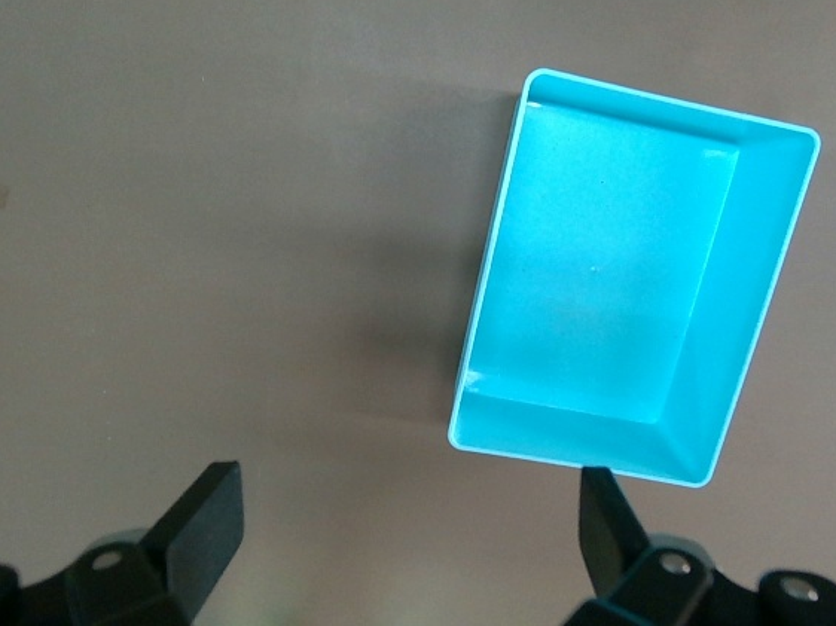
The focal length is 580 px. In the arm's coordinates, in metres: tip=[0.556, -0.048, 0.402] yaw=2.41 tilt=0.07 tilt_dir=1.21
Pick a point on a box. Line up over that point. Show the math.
Box: at (616, 284)
Going straight down, the gripper lands at: (427, 256)
Gap right in the image ≈ 0.186 m
Gap up in the image ≈ -0.032 m
Image right, in the arm's axes = (cos(yaw), sin(yaw)) = (cos(2.41), sin(2.41)) = (-0.744, 0.668)
Image up, in the arm's axes = (-sin(yaw), cos(yaw)) = (-0.668, -0.744)
Move = gap right × image right + gap up × image up = 0.186 × (-0.744, 0.668) + (-0.032) × (-0.668, -0.744) = (-0.117, 0.148) m
Goal = tip + move = (0.556, -0.048) + (-0.117, 0.148) = (0.439, 0.100) m
Length of the move = √((-0.117)² + 0.148²) = 0.189 m
Already lined up (within 0.02 m)? 0.189 ≥ 0.02, so no
